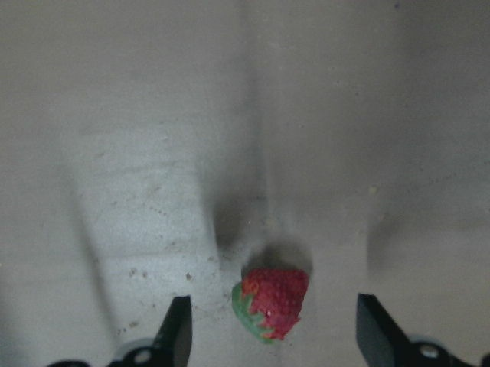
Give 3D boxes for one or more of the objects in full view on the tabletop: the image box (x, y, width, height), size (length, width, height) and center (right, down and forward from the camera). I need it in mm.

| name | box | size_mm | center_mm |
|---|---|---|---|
| red strawberry | [232, 269, 77, 74] | [30, 27, 27] | [11, 50, 162] |

